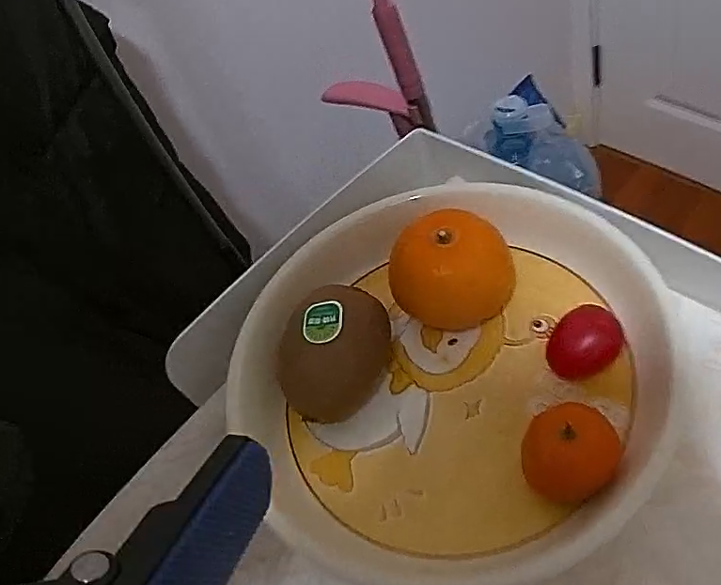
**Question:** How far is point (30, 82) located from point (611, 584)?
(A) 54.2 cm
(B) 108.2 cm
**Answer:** A

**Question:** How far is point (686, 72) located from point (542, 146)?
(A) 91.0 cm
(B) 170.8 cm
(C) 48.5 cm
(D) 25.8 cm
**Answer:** C

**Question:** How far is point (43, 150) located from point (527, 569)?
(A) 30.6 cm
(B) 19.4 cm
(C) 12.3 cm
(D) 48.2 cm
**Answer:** D

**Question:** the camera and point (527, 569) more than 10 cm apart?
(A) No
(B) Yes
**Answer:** B

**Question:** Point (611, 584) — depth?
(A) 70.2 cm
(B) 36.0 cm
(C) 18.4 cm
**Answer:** C

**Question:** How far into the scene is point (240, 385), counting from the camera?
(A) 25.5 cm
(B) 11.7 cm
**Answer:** A

